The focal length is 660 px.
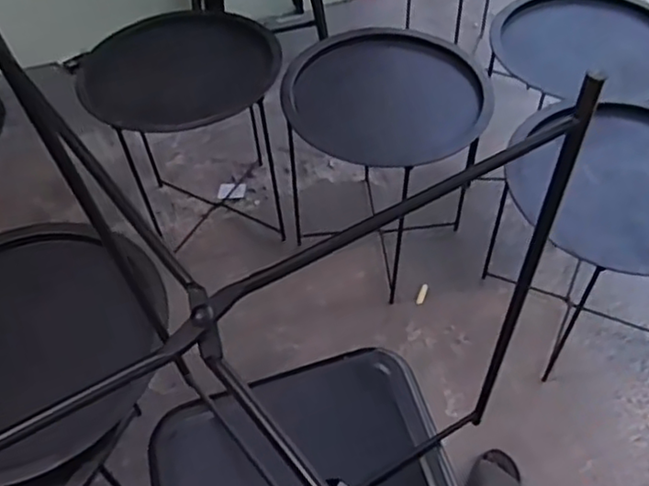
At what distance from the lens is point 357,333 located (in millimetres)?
1643

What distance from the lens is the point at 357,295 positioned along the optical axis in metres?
1.70

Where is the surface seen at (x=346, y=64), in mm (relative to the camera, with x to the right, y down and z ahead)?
(51, -407, 1500)

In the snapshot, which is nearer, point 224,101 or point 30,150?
point 224,101

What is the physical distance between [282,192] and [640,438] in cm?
112.3

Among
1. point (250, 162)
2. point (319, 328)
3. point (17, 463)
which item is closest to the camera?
point (17, 463)

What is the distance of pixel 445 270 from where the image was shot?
5.703 ft

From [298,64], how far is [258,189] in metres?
0.57

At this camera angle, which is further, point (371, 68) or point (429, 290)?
point (429, 290)

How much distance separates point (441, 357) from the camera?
1556mm

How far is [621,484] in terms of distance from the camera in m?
1.53

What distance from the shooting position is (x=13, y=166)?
2103 mm

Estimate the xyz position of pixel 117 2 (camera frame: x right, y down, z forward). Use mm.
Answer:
(-740, -862, 2399)

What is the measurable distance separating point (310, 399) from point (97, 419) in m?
0.38

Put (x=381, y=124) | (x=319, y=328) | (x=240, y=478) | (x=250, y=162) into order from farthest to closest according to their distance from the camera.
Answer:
(x=250, y=162)
(x=319, y=328)
(x=381, y=124)
(x=240, y=478)

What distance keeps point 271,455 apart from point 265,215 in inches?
50.12

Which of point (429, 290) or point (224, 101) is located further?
point (429, 290)

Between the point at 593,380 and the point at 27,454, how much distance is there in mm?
1278

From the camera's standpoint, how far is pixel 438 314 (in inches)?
65.50

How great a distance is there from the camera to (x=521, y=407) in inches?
60.89

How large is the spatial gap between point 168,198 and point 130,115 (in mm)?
539

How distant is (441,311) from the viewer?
5.481 ft

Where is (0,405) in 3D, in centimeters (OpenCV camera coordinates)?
(-51.2, 25.8, 107.2)
